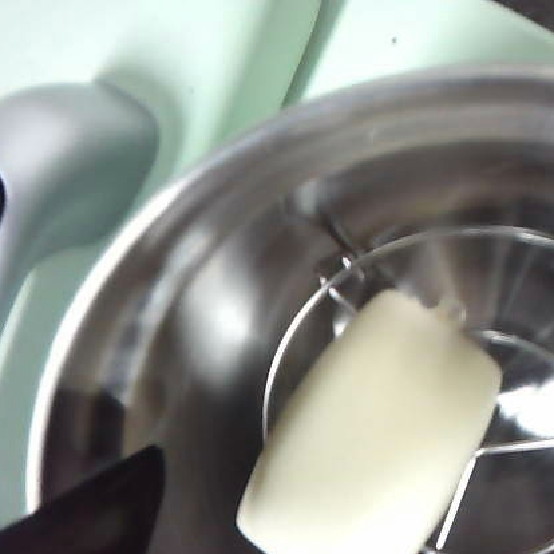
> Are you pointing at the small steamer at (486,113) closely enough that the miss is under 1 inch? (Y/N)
N
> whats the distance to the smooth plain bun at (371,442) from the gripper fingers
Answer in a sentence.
The distance from the fingertips to the smooth plain bun at (371,442) is 1.3 centimetres.
